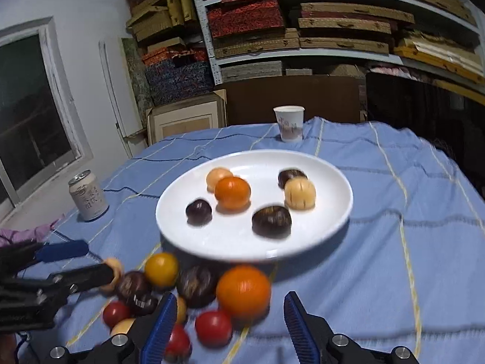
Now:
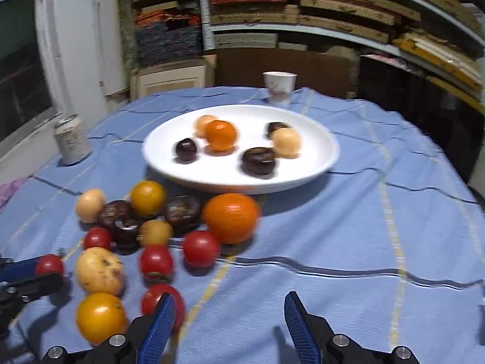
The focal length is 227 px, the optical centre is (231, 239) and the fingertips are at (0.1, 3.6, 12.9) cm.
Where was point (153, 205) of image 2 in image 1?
[167, 279]
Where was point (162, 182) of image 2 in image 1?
[175, 252]
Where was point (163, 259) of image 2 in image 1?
[178, 338]
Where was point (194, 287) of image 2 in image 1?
[209, 363]
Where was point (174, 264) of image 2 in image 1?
[188, 343]
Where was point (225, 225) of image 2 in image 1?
[235, 305]
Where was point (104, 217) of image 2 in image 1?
[121, 289]
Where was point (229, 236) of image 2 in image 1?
[241, 314]
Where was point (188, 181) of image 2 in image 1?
[200, 253]
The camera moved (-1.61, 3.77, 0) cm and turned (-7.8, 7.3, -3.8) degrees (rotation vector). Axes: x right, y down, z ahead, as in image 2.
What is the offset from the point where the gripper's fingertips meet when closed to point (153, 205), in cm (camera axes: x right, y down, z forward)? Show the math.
Same point in image 1: (167, 279)
Lens distortion: too large to triangulate
Depth by eye ≈ 21.0 cm
Right of the camera ≈ -7.6 cm
Down from the camera ≈ -3.3 cm
Offset = (right, down, depth) - fingertips = (-7.6, -3.3, 21.0) - (0.1, 3.6, 12.9) = (-7.7, -6.9, 8.1) cm
Is that point where the fingertips would close? no
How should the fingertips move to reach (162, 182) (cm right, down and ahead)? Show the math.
Same point in image 1: (175, 252)
Lens distortion: too large to triangulate
Depth by eye ≈ 26.7 cm
Right of the camera ≈ -8.6 cm
Down from the camera ≈ -7.1 cm
Offset = (right, down, depth) - fingertips = (-8.6, -7.1, 26.7) - (0.1, 3.6, 12.9) = (-8.7, -10.7, 13.8) cm
Is that point where the fingertips would close? no
